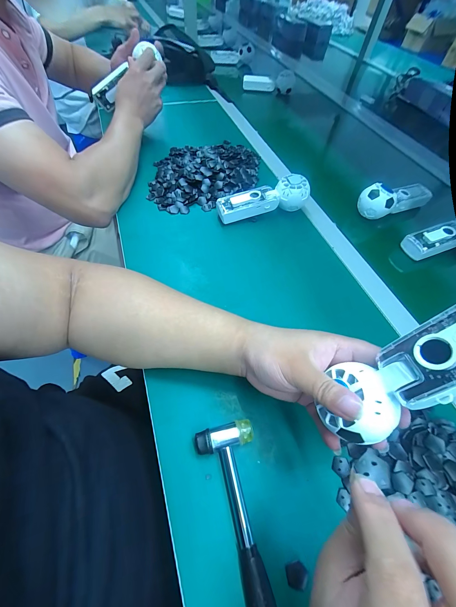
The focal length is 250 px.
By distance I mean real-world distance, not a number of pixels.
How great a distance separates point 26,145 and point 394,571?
0.572 m

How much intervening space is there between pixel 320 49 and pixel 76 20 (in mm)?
1077

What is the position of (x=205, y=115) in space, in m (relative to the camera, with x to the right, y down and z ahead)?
(-0.068, -0.565, 0.743)

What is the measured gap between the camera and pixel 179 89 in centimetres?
78.4

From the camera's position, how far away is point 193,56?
2.598 ft

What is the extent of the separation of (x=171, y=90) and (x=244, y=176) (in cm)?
49.2

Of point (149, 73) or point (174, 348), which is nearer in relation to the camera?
point (174, 348)

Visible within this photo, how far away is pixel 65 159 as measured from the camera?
0.394m

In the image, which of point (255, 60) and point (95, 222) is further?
point (255, 60)

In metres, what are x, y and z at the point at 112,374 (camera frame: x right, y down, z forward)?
(-0.227, 0.141, 0.490)

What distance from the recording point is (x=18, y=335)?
0.741 ft

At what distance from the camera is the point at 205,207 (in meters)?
0.481

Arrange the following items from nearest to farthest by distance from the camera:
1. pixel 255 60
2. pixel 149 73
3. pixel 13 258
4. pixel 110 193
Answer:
pixel 13 258 → pixel 110 193 → pixel 149 73 → pixel 255 60

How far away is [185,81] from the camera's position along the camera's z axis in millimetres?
798

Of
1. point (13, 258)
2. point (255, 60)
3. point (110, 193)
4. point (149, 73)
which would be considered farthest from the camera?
point (255, 60)

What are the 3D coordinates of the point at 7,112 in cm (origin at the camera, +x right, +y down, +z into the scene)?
(-31.6, -27.4, 35.5)

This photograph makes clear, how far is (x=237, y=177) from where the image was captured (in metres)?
0.520

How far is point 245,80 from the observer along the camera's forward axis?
0.786 metres

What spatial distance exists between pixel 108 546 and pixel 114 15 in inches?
56.49

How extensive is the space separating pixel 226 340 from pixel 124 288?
0.133 meters

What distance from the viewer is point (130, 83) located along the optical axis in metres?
0.509

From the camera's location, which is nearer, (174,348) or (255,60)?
(174,348)

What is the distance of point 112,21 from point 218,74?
0.413 metres
